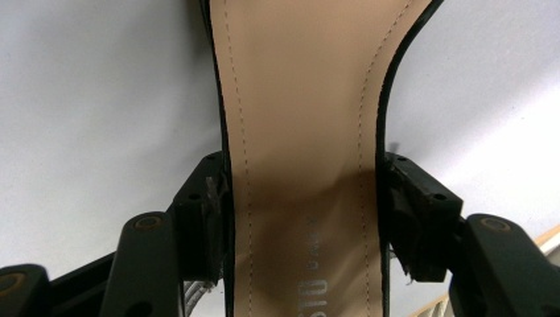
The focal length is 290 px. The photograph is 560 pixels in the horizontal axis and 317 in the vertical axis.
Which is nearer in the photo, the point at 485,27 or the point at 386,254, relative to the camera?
the point at 386,254

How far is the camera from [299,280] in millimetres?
86

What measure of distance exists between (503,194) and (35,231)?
0.22 metres

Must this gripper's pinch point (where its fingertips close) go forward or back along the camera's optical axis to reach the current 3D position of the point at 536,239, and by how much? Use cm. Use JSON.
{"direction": "forward", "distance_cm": 3.5}

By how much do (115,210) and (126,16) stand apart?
0.08 meters

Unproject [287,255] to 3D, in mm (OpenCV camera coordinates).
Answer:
(2, 29, 86)

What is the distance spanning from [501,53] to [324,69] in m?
0.08

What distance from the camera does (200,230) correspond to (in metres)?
0.07

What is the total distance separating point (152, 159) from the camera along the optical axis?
116 mm

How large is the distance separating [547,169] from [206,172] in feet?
0.51

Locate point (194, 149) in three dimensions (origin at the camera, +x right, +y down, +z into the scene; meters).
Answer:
(-0.035, -0.004, 0.117)

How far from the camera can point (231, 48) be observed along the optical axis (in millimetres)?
78

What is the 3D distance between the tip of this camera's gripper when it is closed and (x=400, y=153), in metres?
0.04

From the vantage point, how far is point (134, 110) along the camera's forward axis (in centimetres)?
10.9

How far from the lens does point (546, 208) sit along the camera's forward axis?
14.2cm

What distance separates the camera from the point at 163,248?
6.1 cm

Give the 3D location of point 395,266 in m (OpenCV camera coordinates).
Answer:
(0.057, 0.053, 0.142)

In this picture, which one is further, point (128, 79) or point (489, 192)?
point (489, 192)

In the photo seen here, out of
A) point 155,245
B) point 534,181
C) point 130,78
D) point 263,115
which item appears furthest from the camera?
point 534,181

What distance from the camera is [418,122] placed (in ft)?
0.39

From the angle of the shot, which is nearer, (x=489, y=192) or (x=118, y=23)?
(x=118, y=23)

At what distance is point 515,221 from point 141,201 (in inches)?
7.08

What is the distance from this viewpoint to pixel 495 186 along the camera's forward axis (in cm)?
13.5

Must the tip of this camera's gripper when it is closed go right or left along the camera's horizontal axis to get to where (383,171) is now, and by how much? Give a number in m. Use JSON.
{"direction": "right", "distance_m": 0.022}

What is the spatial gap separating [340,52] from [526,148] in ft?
0.36

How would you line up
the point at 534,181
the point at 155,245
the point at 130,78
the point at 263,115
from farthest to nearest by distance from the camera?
1. the point at 534,181
2. the point at 130,78
3. the point at 263,115
4. the point at 155,245

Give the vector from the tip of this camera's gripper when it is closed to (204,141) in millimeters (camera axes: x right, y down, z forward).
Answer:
(-40, -14, 2)
